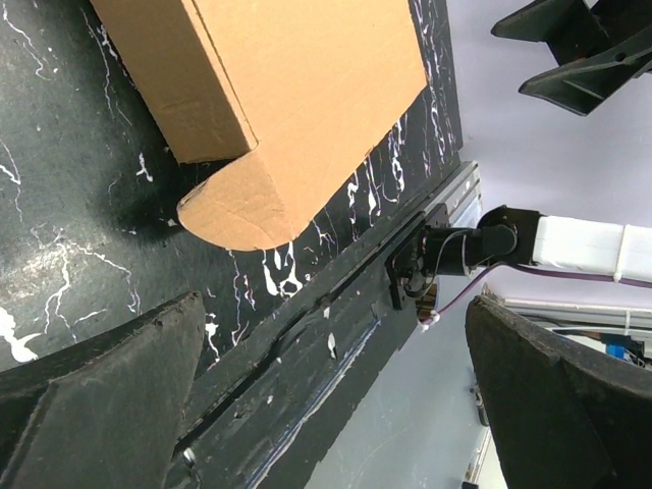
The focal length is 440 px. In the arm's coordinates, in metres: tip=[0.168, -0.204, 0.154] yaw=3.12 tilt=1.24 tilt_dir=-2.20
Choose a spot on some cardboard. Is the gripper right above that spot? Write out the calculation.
Cardboard: pixel (280, 82)
Going straight down, the gripper lands at: (97, 285)
Offset right in the picture ≈ 0.065 m
Offset up in the picture ≈ 0.112 m
Picture right, in the arm's axes = (cos(yaw), sin(yaw)) = (cos(3.12), sin(3.12)) = (-1.000, 0.022)
Picture up, in the arm's axes = (-sin(yaw), cos(yaw)) = (-0.022, -1.000)
Move = offset right × picture right + offset up × picture up = 0.065 × (-1.000, 0.022) + 0.112 × (-0.022, -1.000) = (-0.067, -0.111) m
Target = tip + move = (0.168, -0.204) + (-0.067, -0.111) = (0.101, -0.315) m
Distance to move = √((-0.067)² + (-0.111)²) = 0.130 m
Lined up (within 0.02 m)? 0.130 ≥ 0.02, so no
